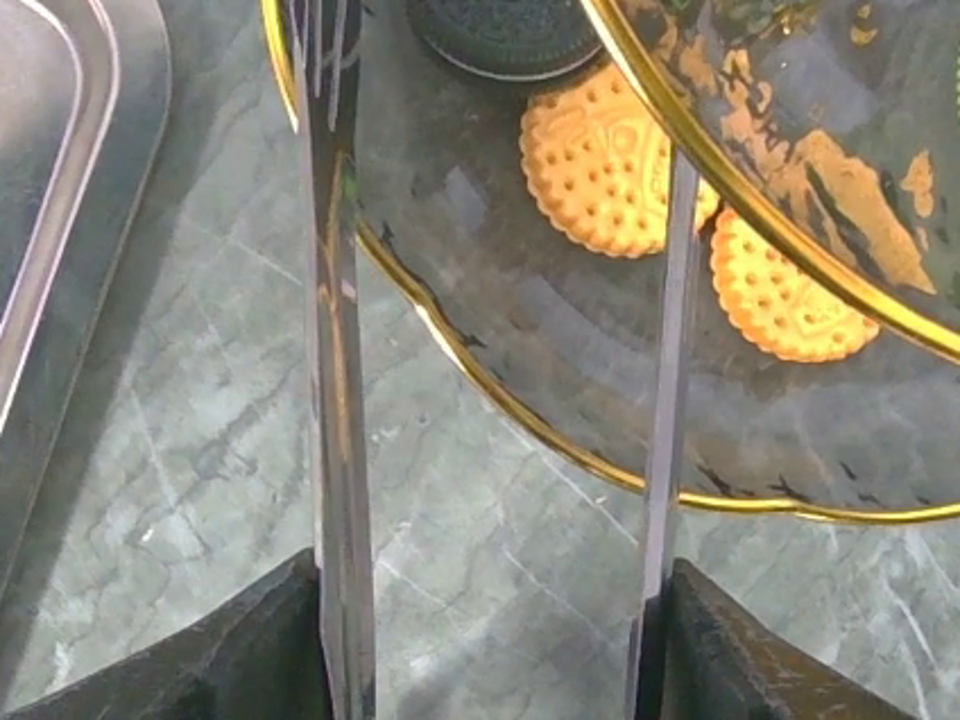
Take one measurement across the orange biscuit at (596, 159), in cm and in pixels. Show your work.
Physical span: about 4.0 cm
Edge pixels: (564, 88), (641, 255)
Apparent span = sqrt((641 - 564)^2 + (255 - 88)^2) = 184 px
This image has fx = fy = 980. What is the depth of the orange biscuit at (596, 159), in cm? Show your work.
Distance from the camera = focal length * physical span / apparent span = 980 * 4.0 / 184 = 21.3 cm
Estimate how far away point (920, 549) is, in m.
0.254
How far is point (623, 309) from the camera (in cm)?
23.1
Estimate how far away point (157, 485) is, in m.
0.218
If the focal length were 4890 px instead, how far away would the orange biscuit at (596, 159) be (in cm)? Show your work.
Distance from the camera = focal length * physical span / apparent span = 4890 * 4.0 / 184 = 106.3 cm
